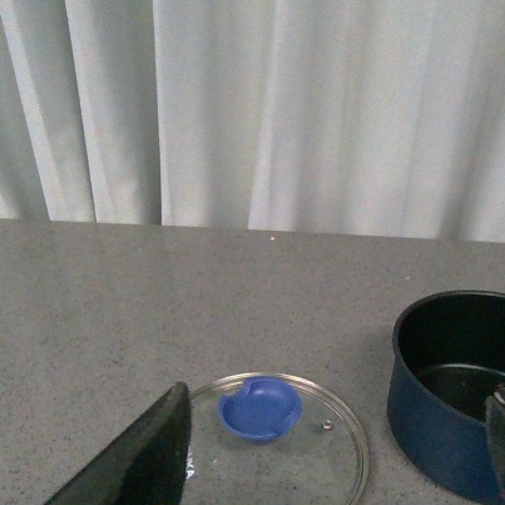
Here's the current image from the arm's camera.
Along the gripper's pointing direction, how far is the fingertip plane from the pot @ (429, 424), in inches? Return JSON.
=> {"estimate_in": 6.9}
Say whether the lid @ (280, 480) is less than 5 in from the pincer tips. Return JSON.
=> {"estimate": false}
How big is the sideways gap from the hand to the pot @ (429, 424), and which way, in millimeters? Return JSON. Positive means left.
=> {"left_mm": -87}
